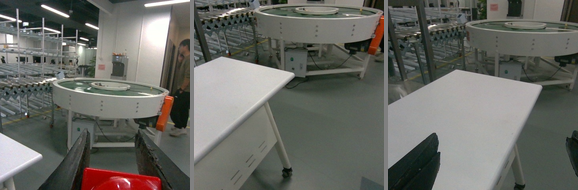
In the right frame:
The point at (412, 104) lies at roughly 63 cm from the camera.
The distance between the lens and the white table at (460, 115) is 55 cm.
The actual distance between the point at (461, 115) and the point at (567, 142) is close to 47 cm.
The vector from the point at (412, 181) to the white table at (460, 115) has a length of 48 cm.
